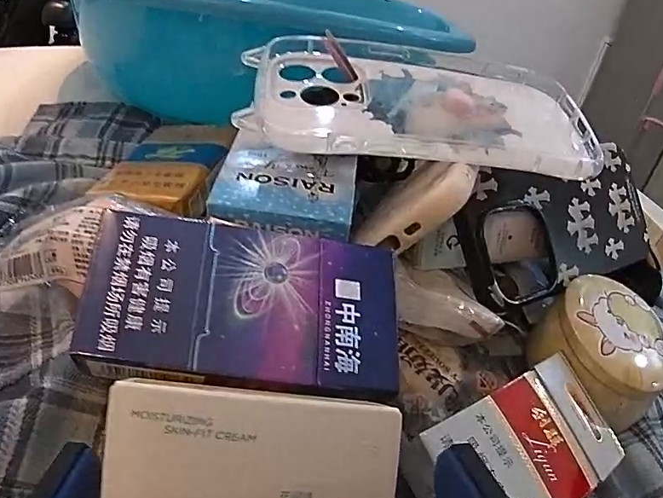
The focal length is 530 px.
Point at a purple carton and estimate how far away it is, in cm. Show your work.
Pixel: (181, 297)
Edge pixels: (83, 291), (396, 317)
Span in the image = sqrt((396 - 83)^2 + (317 - 291)^2) = 314 px
Real span ≈ 9.3 cm
Depth = focal length * real span / span in the image = 530 * 9.3 / 314 = 15.7 cm
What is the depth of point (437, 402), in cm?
19.0
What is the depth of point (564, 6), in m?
1.331
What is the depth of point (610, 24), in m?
1.368
